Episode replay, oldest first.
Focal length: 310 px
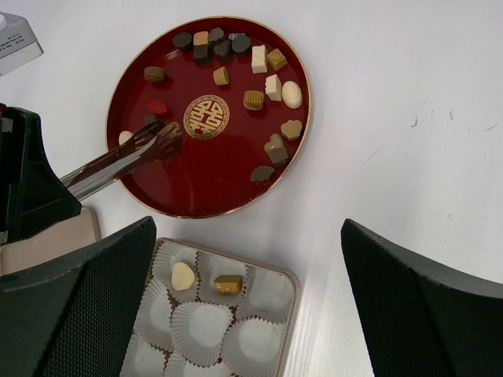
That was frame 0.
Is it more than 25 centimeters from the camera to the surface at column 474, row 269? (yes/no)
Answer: yes
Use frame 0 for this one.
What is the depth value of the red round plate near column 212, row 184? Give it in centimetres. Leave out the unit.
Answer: 41.9
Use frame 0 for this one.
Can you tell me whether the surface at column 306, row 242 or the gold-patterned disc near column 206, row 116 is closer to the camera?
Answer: surface at column 306, row 242
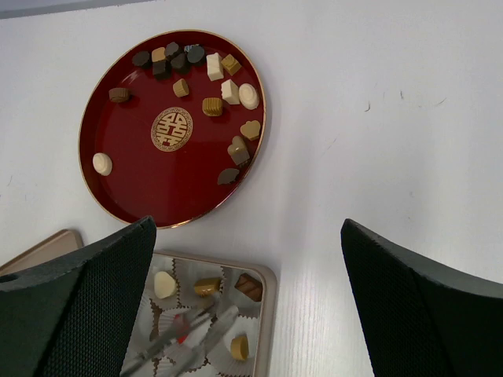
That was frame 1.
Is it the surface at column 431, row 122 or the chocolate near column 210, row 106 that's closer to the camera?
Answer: surface at column 431, row 122
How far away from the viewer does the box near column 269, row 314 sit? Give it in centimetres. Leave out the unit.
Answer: 35.4
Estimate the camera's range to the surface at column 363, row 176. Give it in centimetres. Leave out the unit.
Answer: 37.5
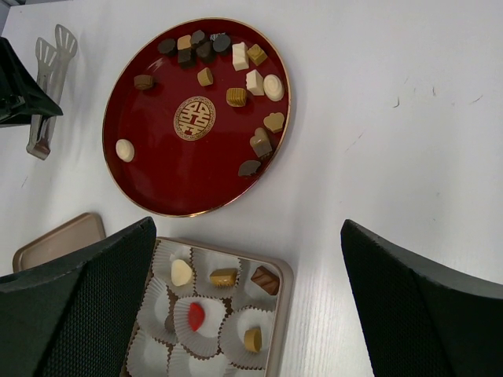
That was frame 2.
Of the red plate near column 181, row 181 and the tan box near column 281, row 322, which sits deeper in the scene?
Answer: red plate
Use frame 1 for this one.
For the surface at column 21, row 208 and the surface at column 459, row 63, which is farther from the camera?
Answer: surface at column 21, row 208
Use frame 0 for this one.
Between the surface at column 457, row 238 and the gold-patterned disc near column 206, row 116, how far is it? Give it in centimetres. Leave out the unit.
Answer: 35.5
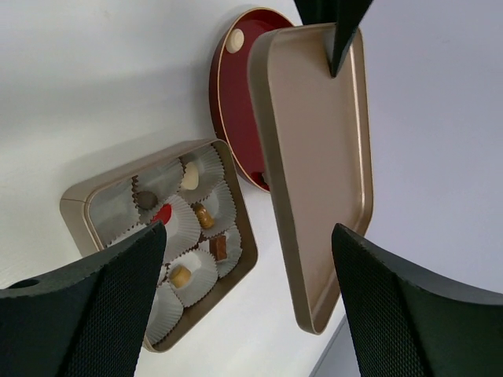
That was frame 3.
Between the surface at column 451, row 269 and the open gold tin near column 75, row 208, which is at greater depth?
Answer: surface at column 451, row 269
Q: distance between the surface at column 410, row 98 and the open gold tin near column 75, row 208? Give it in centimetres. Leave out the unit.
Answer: 63.5
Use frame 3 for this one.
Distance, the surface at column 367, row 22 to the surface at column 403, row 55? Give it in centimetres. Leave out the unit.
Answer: 9.8
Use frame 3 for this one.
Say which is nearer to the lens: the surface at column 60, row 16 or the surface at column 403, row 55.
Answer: surface at column 60, row 16
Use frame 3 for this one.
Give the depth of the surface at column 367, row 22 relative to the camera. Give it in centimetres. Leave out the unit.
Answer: 61.8
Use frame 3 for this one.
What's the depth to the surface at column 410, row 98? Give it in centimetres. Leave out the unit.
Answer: 62.9
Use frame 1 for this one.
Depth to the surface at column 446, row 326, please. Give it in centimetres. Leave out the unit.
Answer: 7.0
